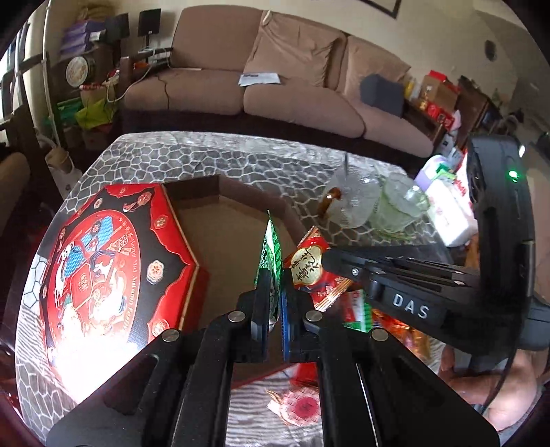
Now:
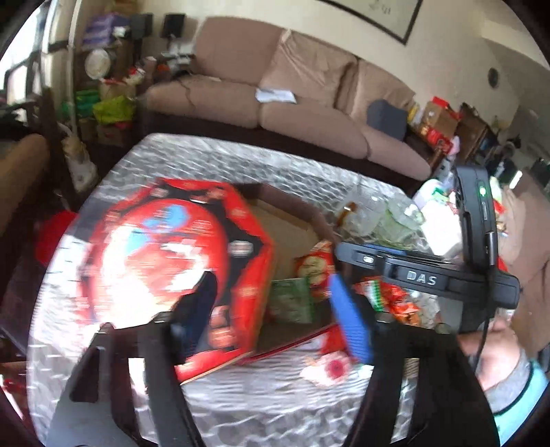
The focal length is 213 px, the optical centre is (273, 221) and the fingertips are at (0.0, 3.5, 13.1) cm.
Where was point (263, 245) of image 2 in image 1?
[184, 265]
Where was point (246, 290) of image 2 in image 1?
[157, 326]
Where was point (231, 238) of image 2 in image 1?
[152, 257]
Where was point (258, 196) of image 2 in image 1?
[219, 191]
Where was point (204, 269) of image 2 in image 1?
[121, 296]
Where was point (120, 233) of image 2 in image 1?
[66, 252]
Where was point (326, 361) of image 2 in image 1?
[295, 397]
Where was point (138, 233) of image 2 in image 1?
[76, 252]
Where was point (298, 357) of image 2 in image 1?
[263, 389]
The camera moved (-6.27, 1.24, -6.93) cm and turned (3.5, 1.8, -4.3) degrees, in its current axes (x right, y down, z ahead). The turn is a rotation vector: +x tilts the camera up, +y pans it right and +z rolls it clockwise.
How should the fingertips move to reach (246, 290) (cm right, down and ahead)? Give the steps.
Match in image 1: (157, 326)
Lens distortion: too large to triangulate
Depth by eye ≈ 17.8 cm
Right of the camera ≈ -2.4 cm
Down from the camera ≈ 6.0 cm
From the fingertips = (right, down, depth) - fingertips = (-2.4, 6.0, 17.8) - (0.0, 3.5, 13.1) = (-2.4, 2.5, 4.7) cm
Between the fingers? no
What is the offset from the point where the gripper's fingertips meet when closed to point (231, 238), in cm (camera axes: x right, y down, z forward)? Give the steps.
Match in image 1: (152, 257)
Lens distortion: too large to triangulate
Depth by eye ≈ 21.0 cm
Right of the camera = (x - centre x) · depth / focal length = (231 - 273) · 21.0 / 213 = -4.1 cm
Down from the camera = (y - centre y) · depth / focal length = (238 - 221) · 21.0 / 213 = 1.7 cm
From the fingertips = (right, down, depth) - fingertips = (-4.1, 1.7, 21.0) - (0.0, 3.5, 13.1) = (-4.1, -1.8, 7.9) cm
Between the fingers? no
